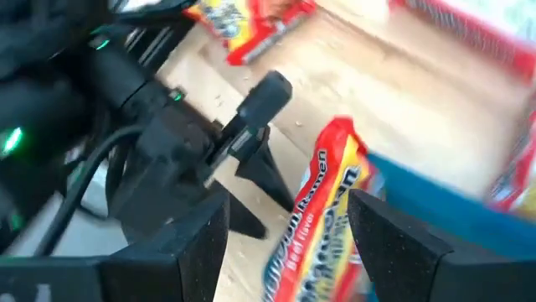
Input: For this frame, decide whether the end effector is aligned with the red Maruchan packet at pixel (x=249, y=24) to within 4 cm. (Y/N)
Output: N
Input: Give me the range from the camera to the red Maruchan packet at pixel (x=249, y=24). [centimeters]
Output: ~31.8 cm
